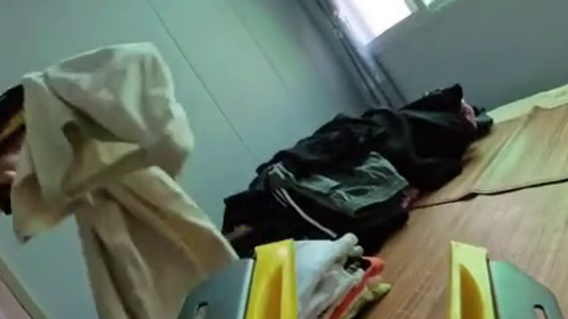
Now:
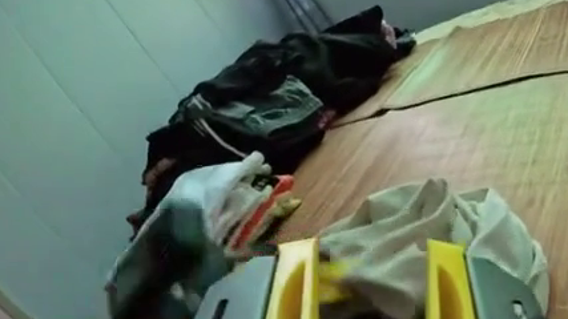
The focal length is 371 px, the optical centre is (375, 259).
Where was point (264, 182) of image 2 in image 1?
[355, 265]
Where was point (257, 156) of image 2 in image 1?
[350, 237]
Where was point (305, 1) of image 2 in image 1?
[377, 74]
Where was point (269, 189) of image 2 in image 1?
[360, 272]
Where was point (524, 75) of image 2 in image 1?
out of view
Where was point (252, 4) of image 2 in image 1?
[326, 74]
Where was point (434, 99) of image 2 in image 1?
[525, 186]
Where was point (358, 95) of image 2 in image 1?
[441, 175]
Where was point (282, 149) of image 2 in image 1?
[368, 228]
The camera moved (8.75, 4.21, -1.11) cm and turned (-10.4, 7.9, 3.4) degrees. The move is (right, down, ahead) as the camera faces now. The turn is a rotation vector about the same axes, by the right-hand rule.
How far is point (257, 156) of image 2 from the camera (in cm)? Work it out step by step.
Match in image 1: (350, 237)
Lens distortion: too large to triangulate
Depth ≈ 72.9 cm
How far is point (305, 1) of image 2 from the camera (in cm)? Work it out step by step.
Match in image 1: (377, 74)
Lens distortion: too large to triangulate
Depth ≈ 223.9 cm
